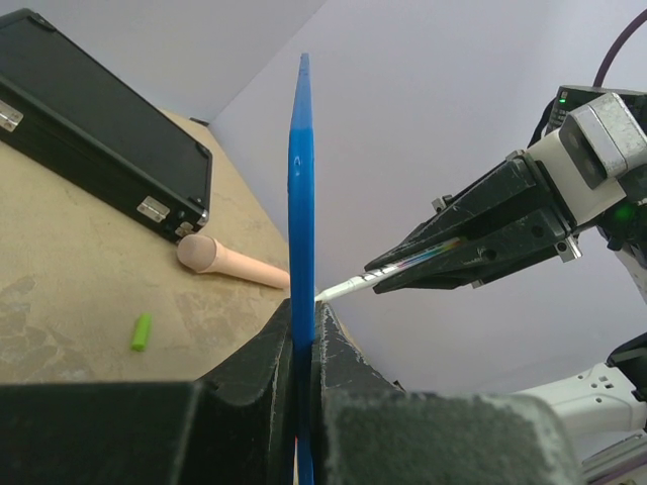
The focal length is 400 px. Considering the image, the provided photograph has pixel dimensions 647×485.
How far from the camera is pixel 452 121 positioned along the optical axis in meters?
0.77

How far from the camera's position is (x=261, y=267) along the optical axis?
0.60 metres

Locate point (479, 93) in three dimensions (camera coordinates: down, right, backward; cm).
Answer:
(-29.2, 28.7, -75.0)

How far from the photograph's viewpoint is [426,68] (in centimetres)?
78.4

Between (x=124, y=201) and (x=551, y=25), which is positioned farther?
(x=551, y=25)

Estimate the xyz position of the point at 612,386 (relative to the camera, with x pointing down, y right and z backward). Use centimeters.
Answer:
(16.2, 32.5, -44.9)

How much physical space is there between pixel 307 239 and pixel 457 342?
74.0cm

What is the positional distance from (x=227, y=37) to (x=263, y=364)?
0.83 metres

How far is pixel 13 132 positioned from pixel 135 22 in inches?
13.37

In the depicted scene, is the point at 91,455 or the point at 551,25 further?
the point at 551,25

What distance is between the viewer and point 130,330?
1.246 ft

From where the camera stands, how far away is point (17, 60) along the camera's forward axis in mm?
409

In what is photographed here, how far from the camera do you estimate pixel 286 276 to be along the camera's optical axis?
668mm

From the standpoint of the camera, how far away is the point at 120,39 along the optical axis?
0.64 meters

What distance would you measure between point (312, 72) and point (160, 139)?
1.466 ft

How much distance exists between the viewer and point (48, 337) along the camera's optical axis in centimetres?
31.3

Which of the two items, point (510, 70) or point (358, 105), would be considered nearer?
point (510, 70)

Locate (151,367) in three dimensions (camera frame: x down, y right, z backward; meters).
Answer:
(0.116, -0.170, -0.372)

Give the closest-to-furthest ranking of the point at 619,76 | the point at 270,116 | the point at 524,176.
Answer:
the point at 524,176, the point at 619,76, the point at 270,116

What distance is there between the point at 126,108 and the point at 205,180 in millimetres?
137

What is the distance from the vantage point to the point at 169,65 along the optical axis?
0.74 meters

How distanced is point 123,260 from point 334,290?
28.3 cm

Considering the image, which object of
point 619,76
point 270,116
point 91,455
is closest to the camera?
point 91,455
